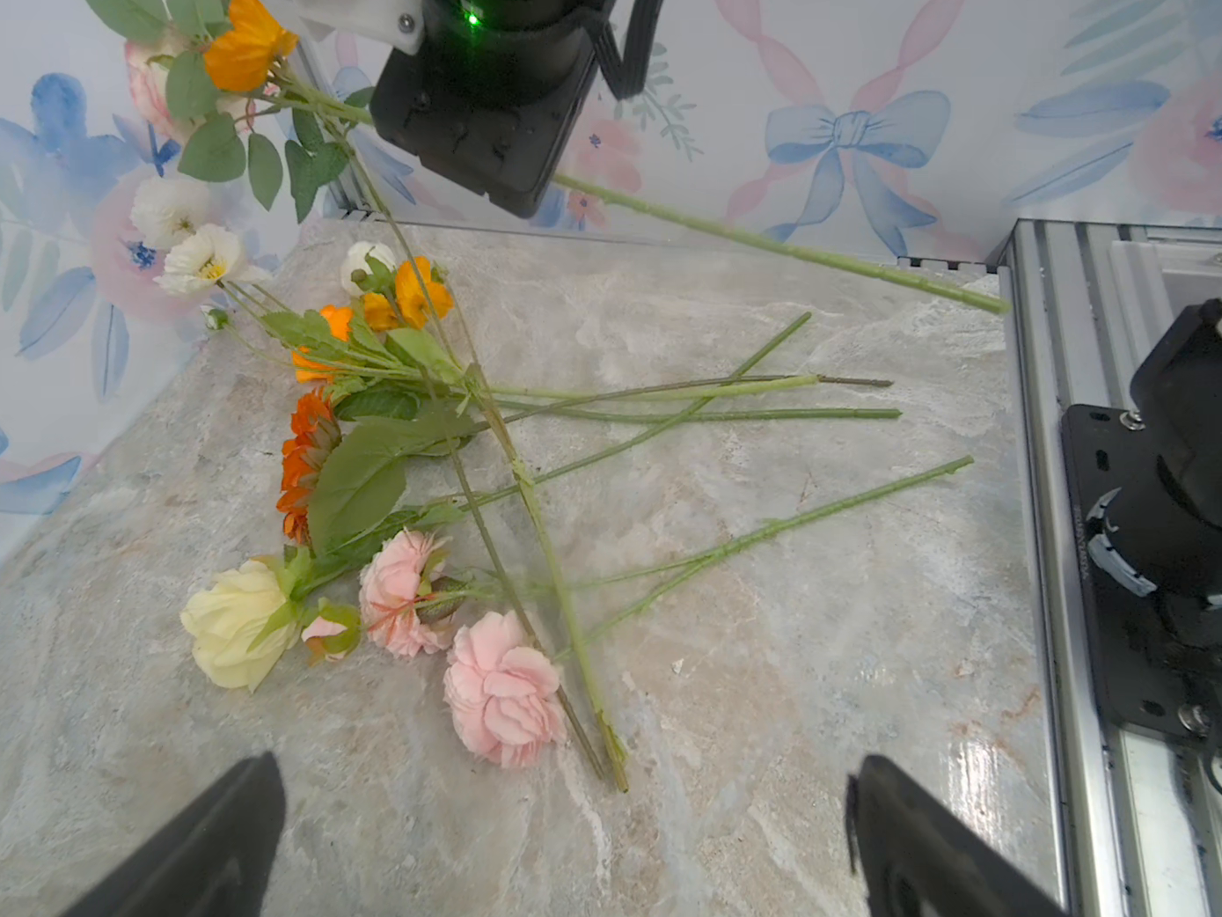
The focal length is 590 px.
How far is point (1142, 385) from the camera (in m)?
0.285
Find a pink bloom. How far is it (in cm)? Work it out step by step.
Position in the image: (504, 698)
Edges: (459, 630), (539, 749)
Size in the image = sqrt((539 - 459)^2 + (749 - 630)^2) = 143 px
Actual size: about 7.3 cm
Distance from the camera = focal length * actual size / size in the image = 590 * 7.3 / 143 = 30.1 cm
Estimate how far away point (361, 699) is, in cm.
36.4
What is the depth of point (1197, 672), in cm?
29.1
